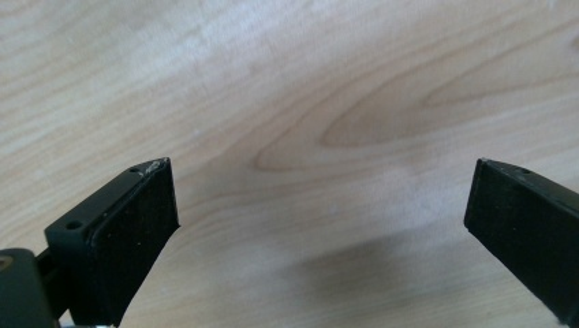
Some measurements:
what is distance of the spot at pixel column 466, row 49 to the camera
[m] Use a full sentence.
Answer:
Relative to the camera, the spot at pixel column 466, row 49 sits at a depth of 0.102 m.
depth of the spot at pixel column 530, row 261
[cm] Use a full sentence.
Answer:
Seen from the camera, the spot at pixel column 530, row 261 lies at a depth of 6.8 cm.
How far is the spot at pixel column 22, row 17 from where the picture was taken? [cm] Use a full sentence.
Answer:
Along the camera's viewing axis, the spot at pixel column 22, row 17 is 11.1 cm out.
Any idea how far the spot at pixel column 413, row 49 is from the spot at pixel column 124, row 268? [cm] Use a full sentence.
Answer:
The spot at pixel column 413, row 49 and the spot at pixel column 124, row 268 are 10.9 cm apart.
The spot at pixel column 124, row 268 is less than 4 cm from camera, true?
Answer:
No
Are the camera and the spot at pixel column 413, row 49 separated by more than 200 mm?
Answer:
No
